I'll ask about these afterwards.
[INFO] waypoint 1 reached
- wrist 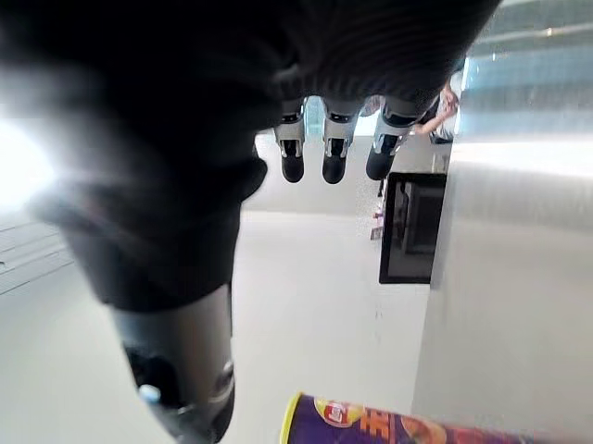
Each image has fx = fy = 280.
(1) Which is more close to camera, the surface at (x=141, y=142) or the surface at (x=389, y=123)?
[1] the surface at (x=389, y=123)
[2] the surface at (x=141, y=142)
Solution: 2
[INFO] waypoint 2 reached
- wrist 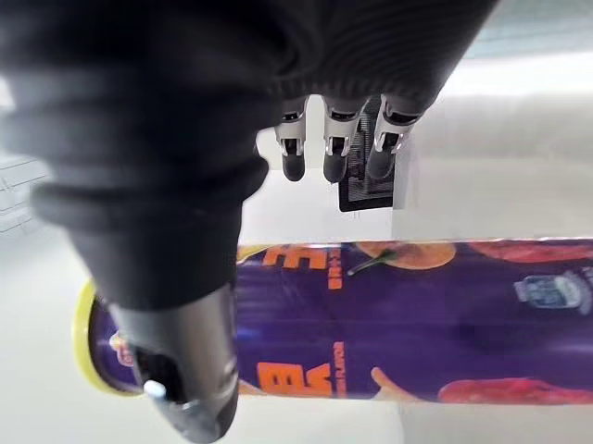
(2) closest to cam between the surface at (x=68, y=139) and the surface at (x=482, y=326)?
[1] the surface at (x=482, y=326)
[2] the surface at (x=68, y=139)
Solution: 2
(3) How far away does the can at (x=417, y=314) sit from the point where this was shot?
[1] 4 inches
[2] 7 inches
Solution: 1
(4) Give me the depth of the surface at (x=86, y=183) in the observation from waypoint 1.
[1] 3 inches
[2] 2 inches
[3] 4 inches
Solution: 2
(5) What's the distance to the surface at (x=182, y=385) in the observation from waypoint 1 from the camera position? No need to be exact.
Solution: 3 inches
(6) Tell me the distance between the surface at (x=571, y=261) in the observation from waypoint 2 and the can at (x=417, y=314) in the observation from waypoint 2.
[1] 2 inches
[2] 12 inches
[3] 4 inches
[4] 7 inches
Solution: 1
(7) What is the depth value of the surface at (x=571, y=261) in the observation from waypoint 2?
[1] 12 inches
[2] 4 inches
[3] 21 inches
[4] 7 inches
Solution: 2
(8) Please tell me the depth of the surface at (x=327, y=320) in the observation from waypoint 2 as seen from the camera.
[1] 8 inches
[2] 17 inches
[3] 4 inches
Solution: 3
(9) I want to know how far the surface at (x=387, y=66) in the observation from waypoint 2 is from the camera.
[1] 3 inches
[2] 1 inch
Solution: 1
